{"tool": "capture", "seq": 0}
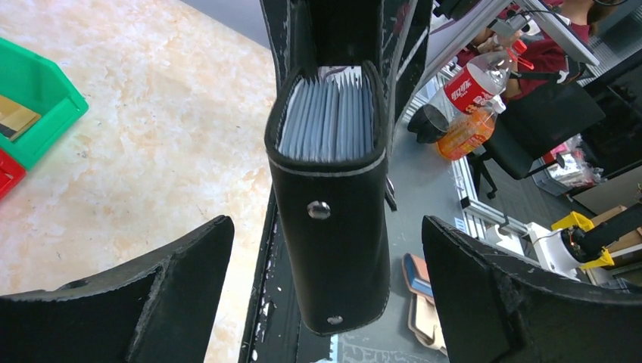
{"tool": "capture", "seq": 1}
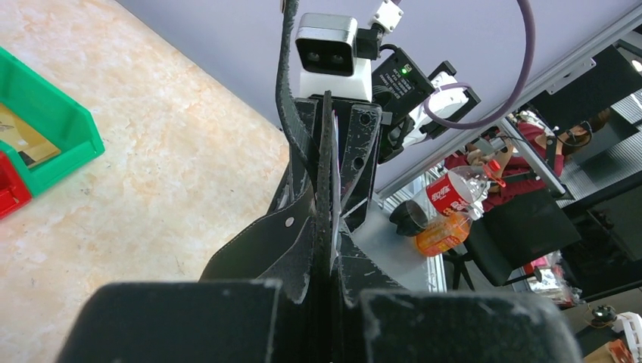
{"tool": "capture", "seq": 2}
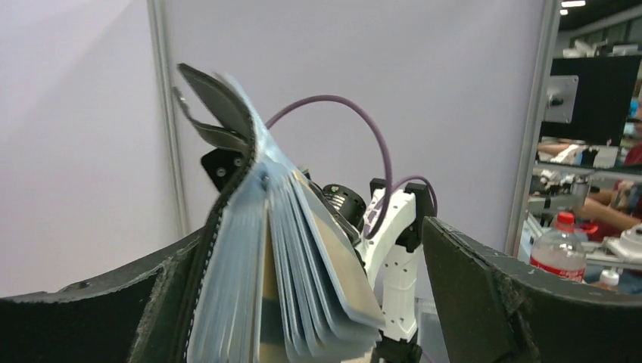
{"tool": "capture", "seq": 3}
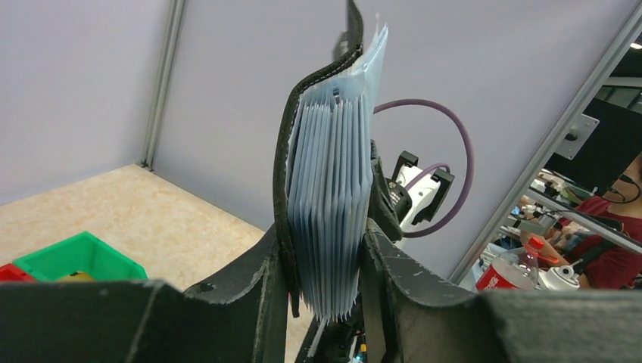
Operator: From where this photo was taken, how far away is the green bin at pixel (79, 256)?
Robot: approx. 60.7 cm
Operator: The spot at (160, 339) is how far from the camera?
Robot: approx. 3.2 cm
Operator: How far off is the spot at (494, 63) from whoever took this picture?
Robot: approx. 74.4 cm
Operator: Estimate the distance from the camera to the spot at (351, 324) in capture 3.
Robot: approx. 66.3 cm
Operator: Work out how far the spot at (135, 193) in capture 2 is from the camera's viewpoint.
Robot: approx. 95.3 cm
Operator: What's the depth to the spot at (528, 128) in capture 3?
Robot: approx. 76.7 cm
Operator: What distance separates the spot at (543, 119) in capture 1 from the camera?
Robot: approx. 91.5 cm
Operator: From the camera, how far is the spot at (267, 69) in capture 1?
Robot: approx. 85.4 cm
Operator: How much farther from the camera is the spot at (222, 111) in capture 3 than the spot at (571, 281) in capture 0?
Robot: 89.5 cm
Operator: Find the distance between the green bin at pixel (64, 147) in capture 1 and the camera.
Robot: approx. 48.1 cm
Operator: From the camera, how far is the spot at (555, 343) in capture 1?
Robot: approx. 3.0 cm
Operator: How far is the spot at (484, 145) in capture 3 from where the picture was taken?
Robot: approx. 80.4 cm
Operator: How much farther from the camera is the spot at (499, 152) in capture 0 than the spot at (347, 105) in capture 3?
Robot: 222.0 cm
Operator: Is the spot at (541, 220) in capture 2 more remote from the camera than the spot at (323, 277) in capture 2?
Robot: yes
